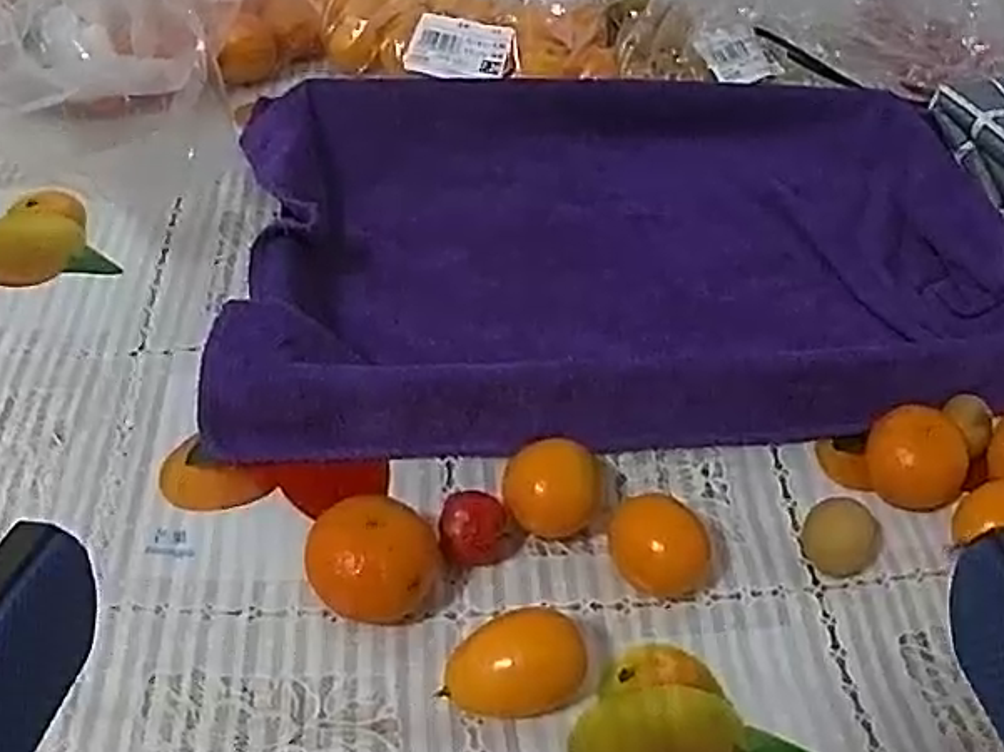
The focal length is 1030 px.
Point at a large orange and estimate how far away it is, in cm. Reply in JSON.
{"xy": [371, 553], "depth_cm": 29.7}
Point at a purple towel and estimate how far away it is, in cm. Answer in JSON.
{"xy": [481, 266], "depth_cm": 44.9}
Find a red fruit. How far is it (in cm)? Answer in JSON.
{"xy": [473, 523], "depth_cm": 32.4}
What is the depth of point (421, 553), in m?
0.304
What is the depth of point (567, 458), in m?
0.337
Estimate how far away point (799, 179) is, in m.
0.526
